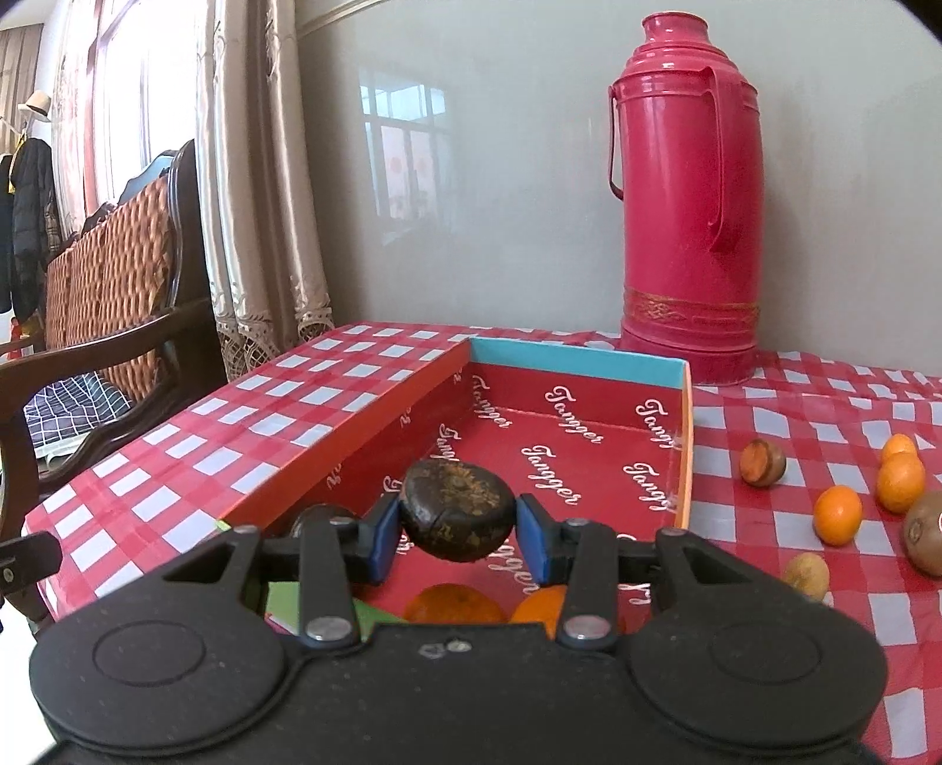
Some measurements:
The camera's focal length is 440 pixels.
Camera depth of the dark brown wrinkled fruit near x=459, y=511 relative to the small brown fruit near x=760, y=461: closer.
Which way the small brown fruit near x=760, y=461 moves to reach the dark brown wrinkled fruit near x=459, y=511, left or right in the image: left.
